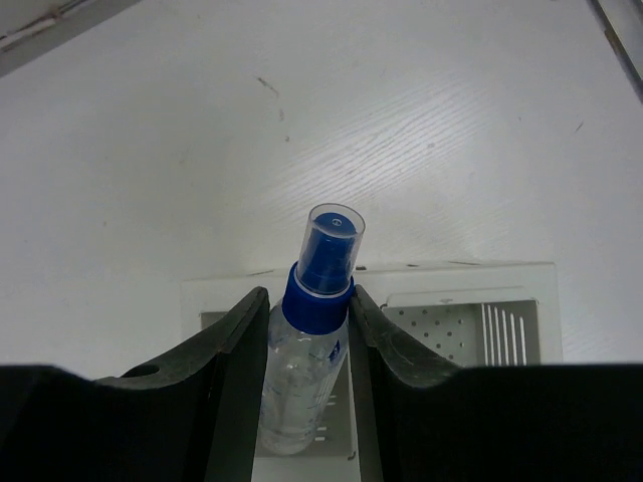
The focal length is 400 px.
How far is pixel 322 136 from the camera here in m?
0.33

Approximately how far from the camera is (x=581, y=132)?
310 mm

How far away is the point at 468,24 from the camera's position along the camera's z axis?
0.32 m

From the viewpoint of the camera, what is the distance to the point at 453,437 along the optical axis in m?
0.04

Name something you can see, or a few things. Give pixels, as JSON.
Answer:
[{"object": "clear spray bottle", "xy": [316, 321]}]

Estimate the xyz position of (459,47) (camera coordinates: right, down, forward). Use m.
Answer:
(0.110, -0.159, 0.319)

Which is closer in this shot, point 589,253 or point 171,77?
point 589,253

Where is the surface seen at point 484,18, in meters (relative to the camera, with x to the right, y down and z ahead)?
(0.130, -0.182, 0.318)

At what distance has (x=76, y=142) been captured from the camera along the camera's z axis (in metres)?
0.34

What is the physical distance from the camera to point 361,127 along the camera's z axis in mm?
323

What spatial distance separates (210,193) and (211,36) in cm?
13.5

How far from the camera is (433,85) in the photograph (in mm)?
320

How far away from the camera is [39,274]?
0.34 metres

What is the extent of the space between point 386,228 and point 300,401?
183 millimetres

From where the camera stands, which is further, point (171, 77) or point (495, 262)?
point (171, 77)

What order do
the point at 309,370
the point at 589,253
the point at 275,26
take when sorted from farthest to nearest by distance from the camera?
the point at 275,26, the point at 589,253, the point at 309,370

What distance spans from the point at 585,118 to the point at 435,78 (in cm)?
12.2

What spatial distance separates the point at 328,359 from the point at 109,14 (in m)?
0.37
